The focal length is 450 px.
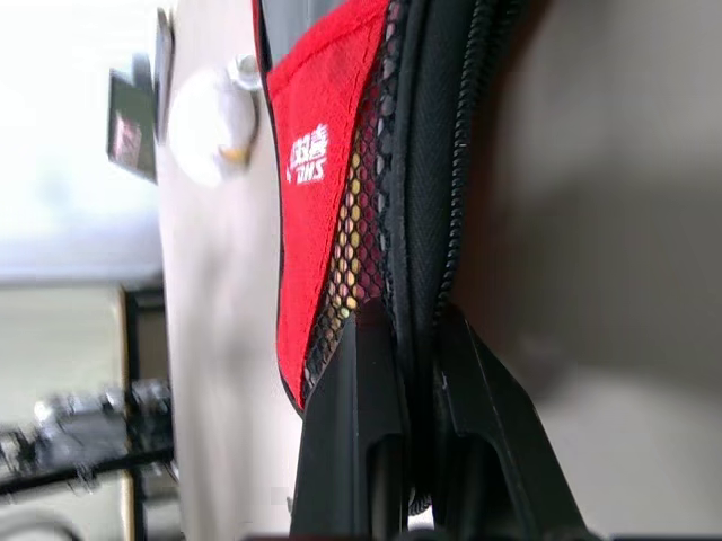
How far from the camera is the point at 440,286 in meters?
0.072

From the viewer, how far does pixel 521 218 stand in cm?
9.7

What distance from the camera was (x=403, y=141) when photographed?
73mm

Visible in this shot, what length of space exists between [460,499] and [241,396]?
10.89 inches

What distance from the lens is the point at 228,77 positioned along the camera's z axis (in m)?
0.276

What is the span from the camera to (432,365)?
0.072 m

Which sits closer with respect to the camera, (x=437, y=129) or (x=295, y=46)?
(x=437, y=129)

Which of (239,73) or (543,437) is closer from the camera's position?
(543,437)

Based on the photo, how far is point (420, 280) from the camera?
0.072 meters

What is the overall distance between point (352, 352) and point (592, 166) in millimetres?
57

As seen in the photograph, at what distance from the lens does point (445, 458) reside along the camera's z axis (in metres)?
0.064

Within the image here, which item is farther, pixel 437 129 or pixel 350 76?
pixel 350 76

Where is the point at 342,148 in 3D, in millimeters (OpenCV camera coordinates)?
(-3, -32, 116)

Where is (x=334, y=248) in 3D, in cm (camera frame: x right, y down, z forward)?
(-0.5, -0.6, 11.7)

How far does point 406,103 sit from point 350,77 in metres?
0.047

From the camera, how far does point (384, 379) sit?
0.066 m

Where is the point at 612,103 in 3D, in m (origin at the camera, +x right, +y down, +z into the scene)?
(0.046, -0.030, 0.079)

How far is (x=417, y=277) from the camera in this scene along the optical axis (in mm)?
72

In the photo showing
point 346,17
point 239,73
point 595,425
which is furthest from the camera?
point 239,73

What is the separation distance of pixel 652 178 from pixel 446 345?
4.6cm

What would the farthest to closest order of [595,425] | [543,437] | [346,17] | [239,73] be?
[239,73] → [346,17] → [595,425] → [543,437]

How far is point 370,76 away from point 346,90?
0.014 meters

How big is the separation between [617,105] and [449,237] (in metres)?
0.040
